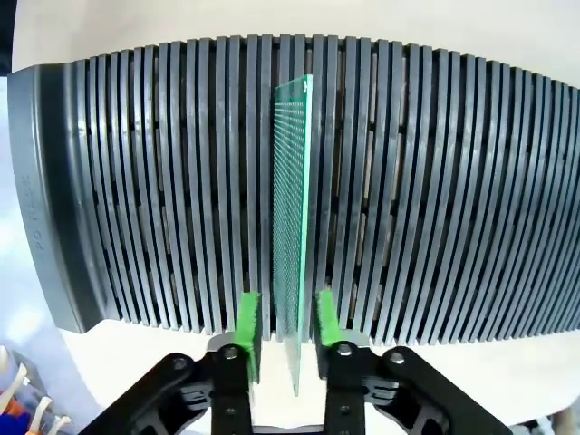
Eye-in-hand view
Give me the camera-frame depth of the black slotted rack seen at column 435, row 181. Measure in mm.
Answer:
159 mm
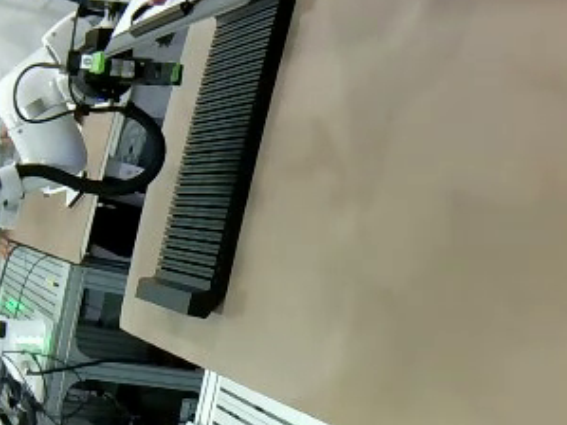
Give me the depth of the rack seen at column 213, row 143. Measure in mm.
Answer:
953 mm
